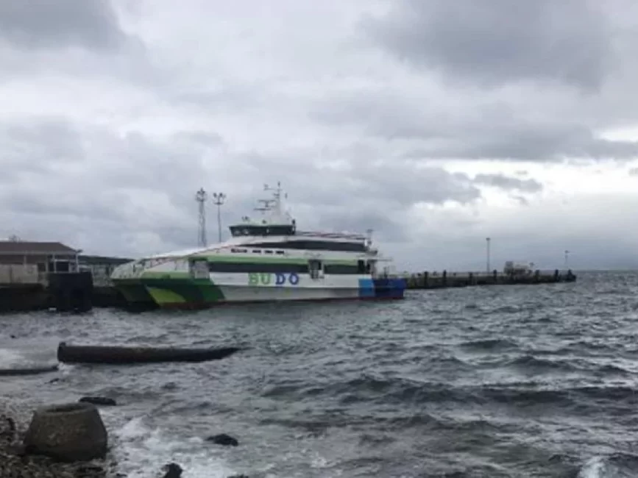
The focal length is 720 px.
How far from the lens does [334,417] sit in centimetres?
1601

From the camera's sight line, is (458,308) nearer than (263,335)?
No

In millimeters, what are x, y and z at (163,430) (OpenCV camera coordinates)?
(-3167, 3917, 14925)

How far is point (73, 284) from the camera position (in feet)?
177

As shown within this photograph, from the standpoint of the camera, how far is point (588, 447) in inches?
501

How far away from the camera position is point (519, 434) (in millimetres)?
13803

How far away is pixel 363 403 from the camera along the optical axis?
1739 centimetres

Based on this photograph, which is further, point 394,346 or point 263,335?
point 263,335

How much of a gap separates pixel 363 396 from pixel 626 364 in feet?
30.2

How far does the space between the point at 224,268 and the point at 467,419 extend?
1551 inches

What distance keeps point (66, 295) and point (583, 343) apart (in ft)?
127

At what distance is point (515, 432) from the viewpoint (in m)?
14.0

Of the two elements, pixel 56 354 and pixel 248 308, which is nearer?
pixel 56 354

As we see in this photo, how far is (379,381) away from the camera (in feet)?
64.5

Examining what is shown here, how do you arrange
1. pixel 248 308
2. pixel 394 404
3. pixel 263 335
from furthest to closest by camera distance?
1. pixel 248 308
2. pixel 263 335
3. pixel 394 404

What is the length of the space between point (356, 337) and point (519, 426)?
59.6 feet

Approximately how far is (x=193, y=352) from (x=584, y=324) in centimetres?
2088

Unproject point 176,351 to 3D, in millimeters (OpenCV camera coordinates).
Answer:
(-4929, 3882, 25247)

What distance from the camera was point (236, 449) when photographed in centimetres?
1341

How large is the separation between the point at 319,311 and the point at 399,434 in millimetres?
35413

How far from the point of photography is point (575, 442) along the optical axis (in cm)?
1315

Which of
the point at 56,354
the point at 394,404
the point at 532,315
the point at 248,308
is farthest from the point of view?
the point at 248,308

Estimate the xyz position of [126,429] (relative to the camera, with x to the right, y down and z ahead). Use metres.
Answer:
(-3.91, 3.86, 14.86)
